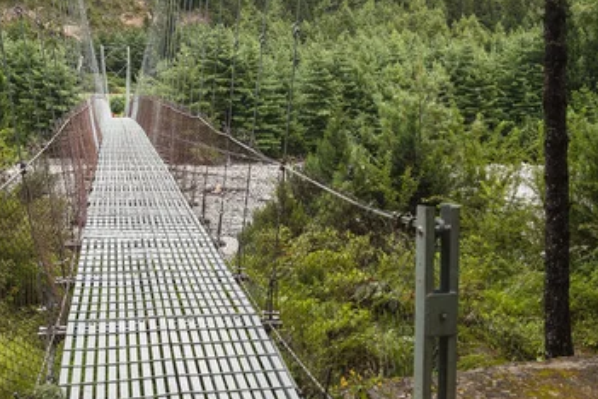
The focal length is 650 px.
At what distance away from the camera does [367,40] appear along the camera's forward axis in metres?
26.5

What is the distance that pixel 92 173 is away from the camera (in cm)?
929

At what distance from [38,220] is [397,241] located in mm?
3198

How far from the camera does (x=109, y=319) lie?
3.82 metres

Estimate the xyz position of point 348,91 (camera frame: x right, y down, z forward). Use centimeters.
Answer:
(144, -313, 1889)

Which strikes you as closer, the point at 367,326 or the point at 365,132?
the point at 367,326

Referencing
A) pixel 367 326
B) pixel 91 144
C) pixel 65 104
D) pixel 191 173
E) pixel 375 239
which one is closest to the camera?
pixel 367 326

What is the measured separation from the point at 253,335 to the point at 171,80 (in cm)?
1568

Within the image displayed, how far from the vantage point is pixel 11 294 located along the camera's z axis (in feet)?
20.9

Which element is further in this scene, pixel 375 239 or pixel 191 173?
pixel 191 173

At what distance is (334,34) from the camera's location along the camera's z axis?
35.5m

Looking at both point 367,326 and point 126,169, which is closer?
point 367,326

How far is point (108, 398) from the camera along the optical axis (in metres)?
2.79

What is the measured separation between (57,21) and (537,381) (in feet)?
40.1

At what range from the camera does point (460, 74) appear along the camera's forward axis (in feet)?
69.4

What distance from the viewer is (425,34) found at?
34964 mm

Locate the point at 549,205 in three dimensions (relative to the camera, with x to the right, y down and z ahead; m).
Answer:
(1.54, 0.04, 3.95)

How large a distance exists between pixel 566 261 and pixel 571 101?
32.2 ft

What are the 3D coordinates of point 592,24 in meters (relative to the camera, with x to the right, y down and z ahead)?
(2.27, -1.35, 4.98)

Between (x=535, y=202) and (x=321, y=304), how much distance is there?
3.57 metres

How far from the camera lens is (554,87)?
3832mm

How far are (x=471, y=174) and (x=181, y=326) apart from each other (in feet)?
18.8

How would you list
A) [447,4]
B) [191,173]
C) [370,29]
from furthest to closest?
[447,4], [370,29], [191,173]
